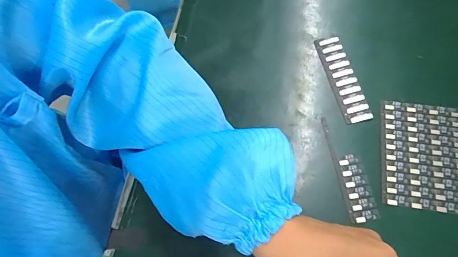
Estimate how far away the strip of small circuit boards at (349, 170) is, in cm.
30.1
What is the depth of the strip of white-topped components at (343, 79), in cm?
33.4
